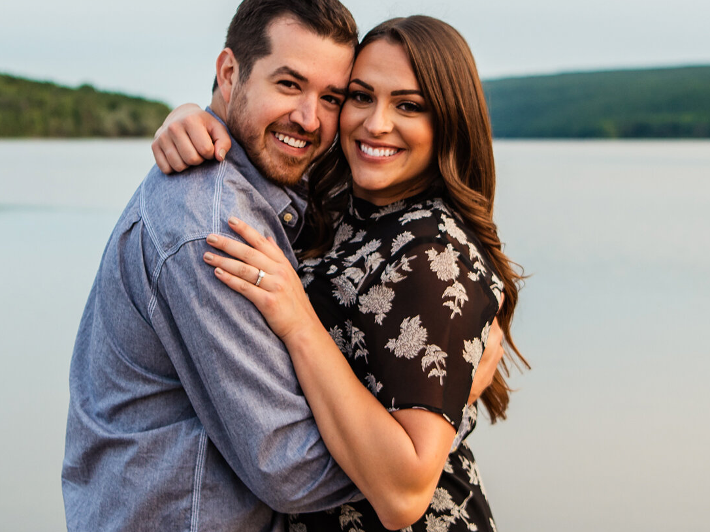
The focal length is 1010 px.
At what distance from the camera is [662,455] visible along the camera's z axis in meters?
8.46

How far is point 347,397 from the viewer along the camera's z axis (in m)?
2.01

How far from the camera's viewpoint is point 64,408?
980cm

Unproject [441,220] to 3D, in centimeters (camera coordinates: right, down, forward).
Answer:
(19, -10, 227)

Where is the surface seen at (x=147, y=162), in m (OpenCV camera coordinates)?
(-13.62, -6.80, 66.50)

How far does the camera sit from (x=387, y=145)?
7.83ft

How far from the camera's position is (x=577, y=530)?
273 inches

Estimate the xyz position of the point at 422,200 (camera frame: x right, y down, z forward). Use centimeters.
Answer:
(16, -16, 241)

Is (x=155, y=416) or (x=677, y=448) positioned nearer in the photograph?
(x=155, y=416)

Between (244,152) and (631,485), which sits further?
(631,485)

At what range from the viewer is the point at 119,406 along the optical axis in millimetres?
2093

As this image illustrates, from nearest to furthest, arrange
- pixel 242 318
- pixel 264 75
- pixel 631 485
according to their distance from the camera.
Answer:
pixel 242 318, pixel 264 75, pixel 631 485

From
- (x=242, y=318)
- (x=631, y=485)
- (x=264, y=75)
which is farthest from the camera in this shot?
(x=631, y=485)

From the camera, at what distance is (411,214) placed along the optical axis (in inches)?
90.8

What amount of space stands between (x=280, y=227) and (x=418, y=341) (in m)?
0.41

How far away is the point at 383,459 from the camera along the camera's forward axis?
201cm

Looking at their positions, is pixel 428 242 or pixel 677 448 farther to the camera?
pixel 677 448

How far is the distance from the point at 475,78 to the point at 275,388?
0.94 m

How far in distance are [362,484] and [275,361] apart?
30cm

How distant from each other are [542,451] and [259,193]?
6878 millimetres

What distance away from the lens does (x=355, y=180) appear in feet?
8.08

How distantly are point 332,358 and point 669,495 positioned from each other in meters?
6.25

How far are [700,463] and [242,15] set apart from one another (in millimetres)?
7066
